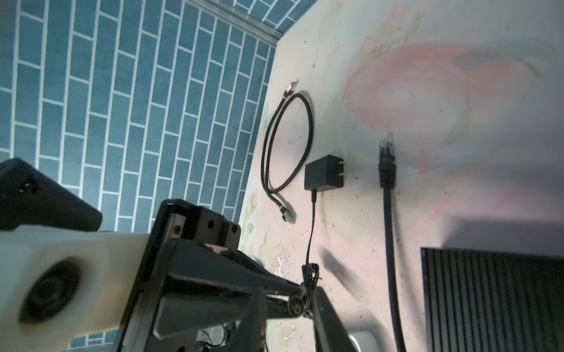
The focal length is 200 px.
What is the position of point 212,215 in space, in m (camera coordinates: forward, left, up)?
(0.145, 0.054, -0.022)

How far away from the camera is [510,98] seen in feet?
0.402

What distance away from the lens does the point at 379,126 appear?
0.207 m

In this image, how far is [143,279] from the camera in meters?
0.105

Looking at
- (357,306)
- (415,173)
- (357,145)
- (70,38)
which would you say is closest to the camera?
(415,173)

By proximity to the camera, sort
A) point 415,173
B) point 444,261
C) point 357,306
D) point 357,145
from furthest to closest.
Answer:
point 357,145 → point 357,306 → point 415,173 → point 444,261

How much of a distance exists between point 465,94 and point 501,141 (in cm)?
4.2

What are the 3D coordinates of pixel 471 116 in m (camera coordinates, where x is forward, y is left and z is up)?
(0.139, -0.129, 0.045)

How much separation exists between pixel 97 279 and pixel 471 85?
23.3cm

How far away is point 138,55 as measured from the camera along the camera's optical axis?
509 millimetres

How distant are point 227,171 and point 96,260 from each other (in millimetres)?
616

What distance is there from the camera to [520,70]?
4.75 inches

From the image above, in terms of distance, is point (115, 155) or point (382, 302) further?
point (115, 155)

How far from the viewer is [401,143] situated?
0.602 feet

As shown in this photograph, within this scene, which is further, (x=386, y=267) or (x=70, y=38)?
(x=70, y=38)

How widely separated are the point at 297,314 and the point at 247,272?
0.032 meters

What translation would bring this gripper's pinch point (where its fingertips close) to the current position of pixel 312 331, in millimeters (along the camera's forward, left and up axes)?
(159, -33, -126)

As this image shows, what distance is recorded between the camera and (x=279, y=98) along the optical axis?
1.590 ft

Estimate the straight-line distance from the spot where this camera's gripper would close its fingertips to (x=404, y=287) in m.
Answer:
0.122

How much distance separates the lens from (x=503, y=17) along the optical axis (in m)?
0.132

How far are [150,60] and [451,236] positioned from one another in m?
0.696

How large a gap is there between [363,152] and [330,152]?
5.8cm

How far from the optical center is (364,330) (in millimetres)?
188

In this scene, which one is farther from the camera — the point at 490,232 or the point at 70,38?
the point at 70,38

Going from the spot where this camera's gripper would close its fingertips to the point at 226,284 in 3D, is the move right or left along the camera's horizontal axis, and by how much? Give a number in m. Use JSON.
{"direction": "left", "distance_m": 0.029}

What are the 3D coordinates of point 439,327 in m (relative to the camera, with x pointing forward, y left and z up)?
(0.116, -0.089, -0.079)

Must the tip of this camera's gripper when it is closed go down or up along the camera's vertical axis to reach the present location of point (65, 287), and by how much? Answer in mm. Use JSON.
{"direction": "up", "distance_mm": 20}
